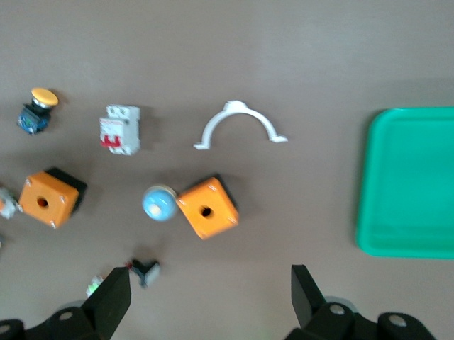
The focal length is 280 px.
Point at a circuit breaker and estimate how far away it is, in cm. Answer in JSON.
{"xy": [120, 124], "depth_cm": 42.6}
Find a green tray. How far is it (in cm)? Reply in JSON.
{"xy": [406, 217], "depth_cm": 49.2}
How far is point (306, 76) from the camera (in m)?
0.437
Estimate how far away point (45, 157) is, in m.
0.529
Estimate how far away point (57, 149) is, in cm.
52.1
